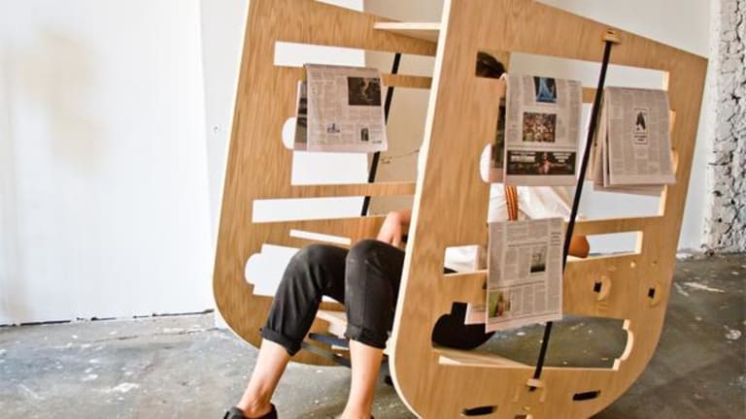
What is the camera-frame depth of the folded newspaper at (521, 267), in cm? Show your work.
Edges: (523, 219), (523, 326)
True span parallel to the image plane ≈ 22.0 cm
Apparent span = 326 - 219 = 107 px
Focal length ≈ 700 px
Distance from the camera = focal length * true span / apparent span = 700 * 22.0 / 107 = 143.9 cm
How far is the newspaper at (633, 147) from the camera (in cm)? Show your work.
Edges: (631, 87), (632, 194)
True span parallel to the image plane ≈ 23.9 cm
Apparent span = sqrt((632 - 631)^2 + (194 - 87)^2) = 107 px
Distance from the camera = focal length * true span / apparent span = 700 * 23.9 / 107 = 156.4 cm
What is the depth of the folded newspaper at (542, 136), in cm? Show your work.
Edges: (542, 76), (542, 186)
True span parallel to the image plane ≈ 21.7 cm
Apparent span = 186 - 76 = 110 px
Distance from the camera = focal length * true span / apparent span = 700 * 21.7 / 110 = 138.1 cm
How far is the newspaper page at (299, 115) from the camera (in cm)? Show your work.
Edges: (303, 80), (299, 150)
True span parallel to the image plane ≈ 17.6 cm
Apparent span = sqrt((303 - 299)^2 + (150 - 80)^2) = 70 px
Distance from the camera = focal length * true span / apparent span = 700 * 17.6 / 70 = 176.0 cm
